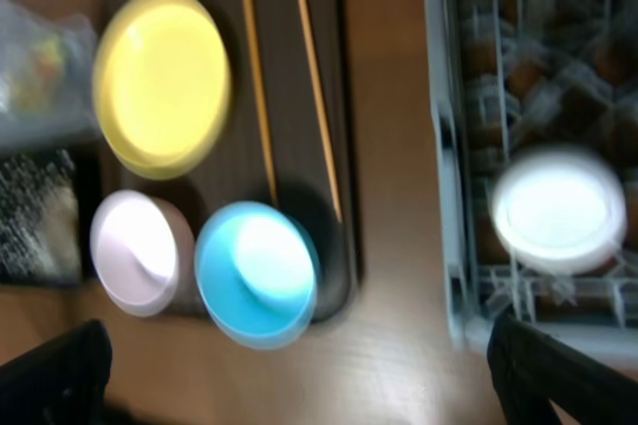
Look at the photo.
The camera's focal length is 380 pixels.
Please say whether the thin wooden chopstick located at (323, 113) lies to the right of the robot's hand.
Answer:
Yes.
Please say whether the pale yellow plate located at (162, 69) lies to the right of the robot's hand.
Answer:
No.
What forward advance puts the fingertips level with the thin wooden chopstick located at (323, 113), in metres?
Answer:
0.278 metres.
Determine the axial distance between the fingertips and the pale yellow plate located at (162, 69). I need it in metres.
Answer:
0.374 metres.
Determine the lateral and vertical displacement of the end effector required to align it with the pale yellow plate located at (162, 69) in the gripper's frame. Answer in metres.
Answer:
Left: 0.145 metres and up: 0.039 metres.
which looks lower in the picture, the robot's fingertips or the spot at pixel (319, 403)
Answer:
The spot at pixel (319, 403).
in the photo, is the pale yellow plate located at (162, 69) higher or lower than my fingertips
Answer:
Higher.
